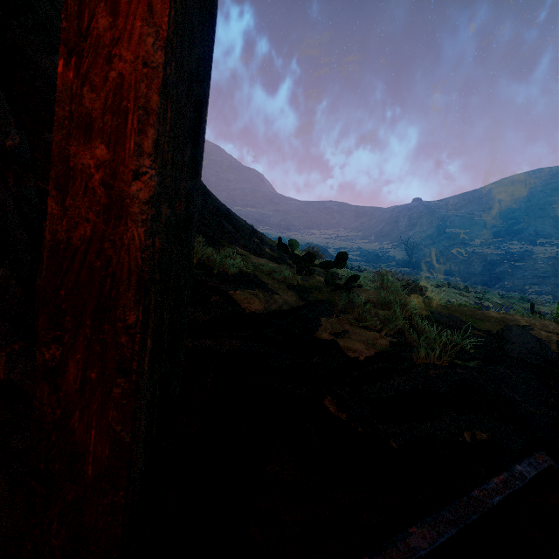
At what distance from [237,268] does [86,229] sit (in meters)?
2.51

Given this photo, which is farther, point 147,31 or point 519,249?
point 519,249

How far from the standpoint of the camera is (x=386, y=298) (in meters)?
3.30

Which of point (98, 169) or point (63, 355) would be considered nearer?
point (98, 169)

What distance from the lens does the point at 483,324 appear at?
10.2 ft

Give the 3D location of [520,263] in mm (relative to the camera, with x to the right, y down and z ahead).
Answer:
(35729, -2399, 41500)

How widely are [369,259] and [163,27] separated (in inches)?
2447

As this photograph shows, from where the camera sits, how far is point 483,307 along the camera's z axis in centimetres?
1517

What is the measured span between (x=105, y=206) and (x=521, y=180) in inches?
3903

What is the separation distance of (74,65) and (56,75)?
10.8 ft

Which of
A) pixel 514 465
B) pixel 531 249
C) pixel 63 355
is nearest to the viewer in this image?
pixel 63 355

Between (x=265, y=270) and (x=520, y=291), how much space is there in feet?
142

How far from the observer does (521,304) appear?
55.6 feet

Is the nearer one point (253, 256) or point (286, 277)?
point (286, 277)

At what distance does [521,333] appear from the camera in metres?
3.01

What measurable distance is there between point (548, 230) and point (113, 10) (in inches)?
2892

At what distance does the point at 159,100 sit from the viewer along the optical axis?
0.54 metres

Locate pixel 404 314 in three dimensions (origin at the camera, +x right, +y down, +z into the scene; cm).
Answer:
(143, 39, 318)

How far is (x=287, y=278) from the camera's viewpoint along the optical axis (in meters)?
3.50

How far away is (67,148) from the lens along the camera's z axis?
566 mm

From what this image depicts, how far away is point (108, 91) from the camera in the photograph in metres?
0.54

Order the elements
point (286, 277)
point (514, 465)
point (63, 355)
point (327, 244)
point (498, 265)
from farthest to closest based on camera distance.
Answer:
point (327, 244) > point (498, 265) > point (286, 277) > point (514, 465) > point (63, 355)

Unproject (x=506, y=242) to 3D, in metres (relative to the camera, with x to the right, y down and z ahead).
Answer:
(41.38, -6.78, 51.03)
